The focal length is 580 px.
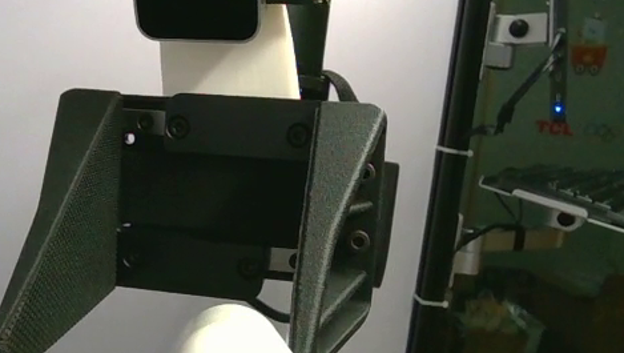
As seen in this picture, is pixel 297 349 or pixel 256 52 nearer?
pixel 297 349

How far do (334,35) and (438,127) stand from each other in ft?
0.608

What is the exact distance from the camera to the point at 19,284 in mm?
137

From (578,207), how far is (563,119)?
0.423 ft

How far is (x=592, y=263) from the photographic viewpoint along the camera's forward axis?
3062 mm

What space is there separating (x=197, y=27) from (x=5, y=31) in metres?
0.579

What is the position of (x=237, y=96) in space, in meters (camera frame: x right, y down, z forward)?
(-0.026, -0.028, 0.198)

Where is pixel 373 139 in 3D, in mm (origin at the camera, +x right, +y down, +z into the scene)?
(18, -11, 179)

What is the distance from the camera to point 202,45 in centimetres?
20.4

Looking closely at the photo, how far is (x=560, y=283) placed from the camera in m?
3.065

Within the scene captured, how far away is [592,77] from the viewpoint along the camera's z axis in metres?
2.824

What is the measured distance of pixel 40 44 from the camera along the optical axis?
666mm

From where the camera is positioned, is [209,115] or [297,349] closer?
[297,349]

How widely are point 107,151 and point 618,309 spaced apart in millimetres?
3425

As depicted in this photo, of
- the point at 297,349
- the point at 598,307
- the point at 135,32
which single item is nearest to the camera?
the point at 297,349

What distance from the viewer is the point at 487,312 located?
10.030ft

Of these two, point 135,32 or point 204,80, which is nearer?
point 204,80

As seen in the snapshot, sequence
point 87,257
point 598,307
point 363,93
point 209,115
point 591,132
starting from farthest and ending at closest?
point 598,307
point 591,132
point 363,93
point 209,115
point 87,257

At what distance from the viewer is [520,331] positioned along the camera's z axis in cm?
309.0

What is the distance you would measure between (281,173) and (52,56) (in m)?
0.578

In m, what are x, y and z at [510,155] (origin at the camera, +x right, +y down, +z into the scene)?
(0.900, -0.101, 2.842)

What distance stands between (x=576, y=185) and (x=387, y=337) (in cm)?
31.4

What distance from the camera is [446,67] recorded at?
0.784 metres
